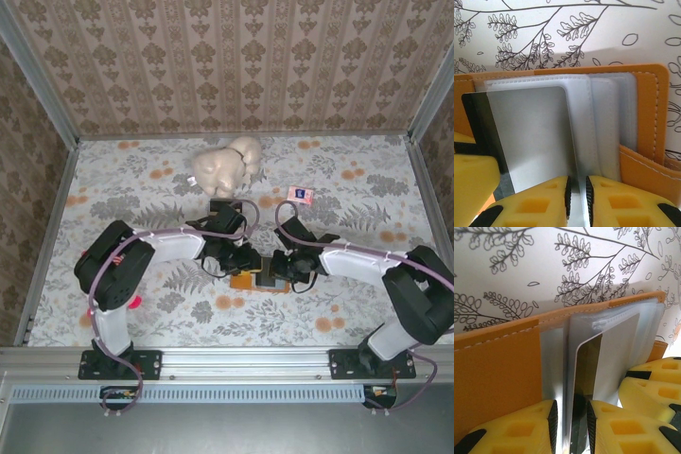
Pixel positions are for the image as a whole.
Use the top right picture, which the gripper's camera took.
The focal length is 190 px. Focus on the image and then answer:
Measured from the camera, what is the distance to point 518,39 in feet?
0.308

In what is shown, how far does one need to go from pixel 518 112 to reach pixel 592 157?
4.0 cm

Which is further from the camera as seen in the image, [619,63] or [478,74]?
[478,74]

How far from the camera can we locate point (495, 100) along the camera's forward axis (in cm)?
8.9

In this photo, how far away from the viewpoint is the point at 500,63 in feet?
0.338

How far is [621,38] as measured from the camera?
0.073m

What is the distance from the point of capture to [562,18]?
81mm

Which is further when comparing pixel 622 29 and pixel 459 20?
pixel 459 20

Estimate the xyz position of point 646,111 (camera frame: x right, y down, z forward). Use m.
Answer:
(0.031, -0.001, 0.072)

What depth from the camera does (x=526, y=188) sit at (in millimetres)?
104

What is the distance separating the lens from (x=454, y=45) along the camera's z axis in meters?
0.114

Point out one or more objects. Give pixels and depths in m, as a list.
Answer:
- card holder [647,109]: 0.071 m

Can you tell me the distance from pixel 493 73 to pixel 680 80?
91 millimetres

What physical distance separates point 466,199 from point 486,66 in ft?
0.228

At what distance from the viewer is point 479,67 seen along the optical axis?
110 mm

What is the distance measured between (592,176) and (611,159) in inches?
0.55

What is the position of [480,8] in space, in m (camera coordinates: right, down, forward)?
(-0.046, -0.055, 0.098)

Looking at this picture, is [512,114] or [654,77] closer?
[654,77]
